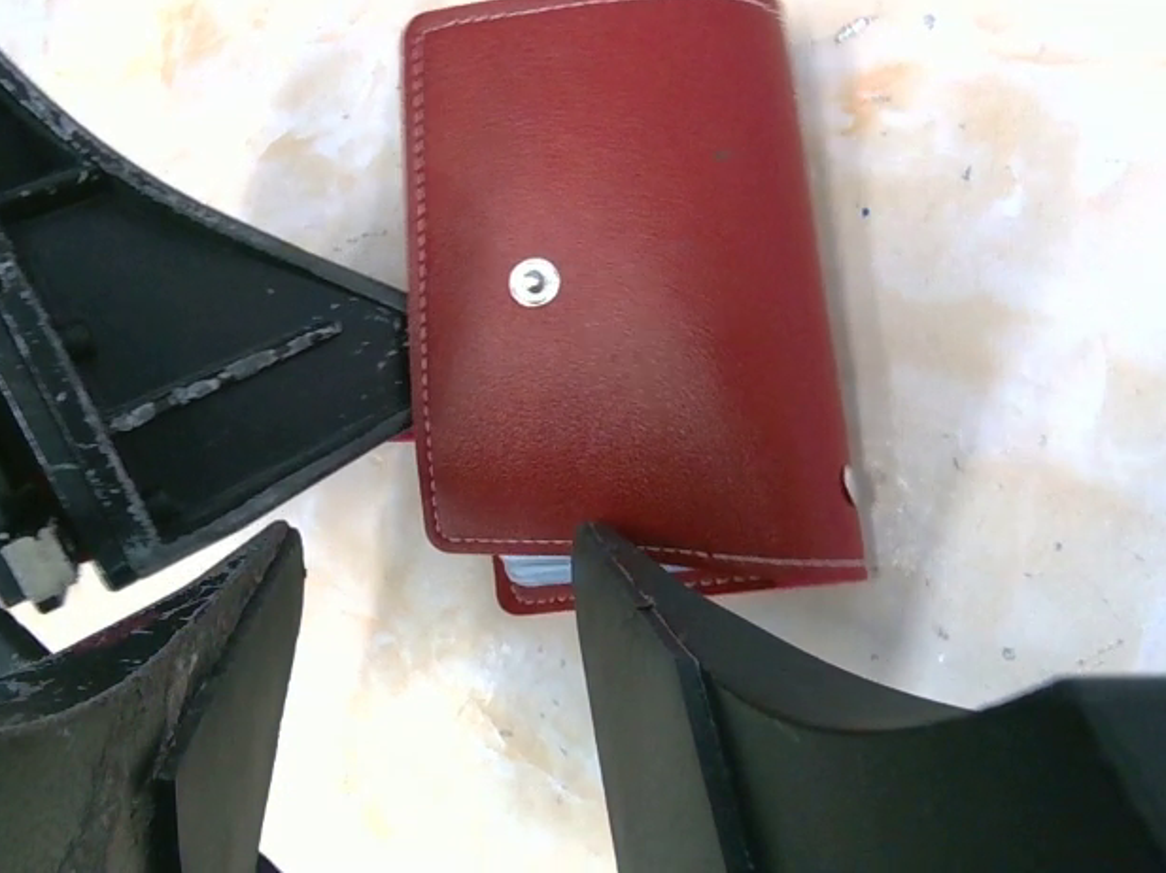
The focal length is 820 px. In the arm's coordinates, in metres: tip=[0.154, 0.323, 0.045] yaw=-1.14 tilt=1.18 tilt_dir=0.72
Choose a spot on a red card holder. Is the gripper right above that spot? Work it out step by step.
Red card holder: pixel (626, 405)
Going straight down, the gripper lands at: (443, 537)
Error right in the picture: about 0.034 m
Error up in the picture: about 0.022 m
Picture right, in the arm's axes = (cos(yaw), sin(yaw)) = (cos(-1.14), sin(-1.14)) = (0.418, -0.909)
Picture up, in the arm's axes = (-sin(yaw), cos(yaw)) = (0.909, 0.418)
Move = error right * picture right + error up * picture up = 0.034 * (0.418, -0.909) + 0.022 * (0.909, 0.418) = (0.034, -0.022) m
Goal = tip + move = (0.154, 0.323) + (0.034, -0.022) = (0.188, 0.301) m
Length of the move = sqrt(0.034^2 + (-0.022)^2) = 0.040 m
Lined up (within 0.02 m)? 0.040 >= 0.02, so no
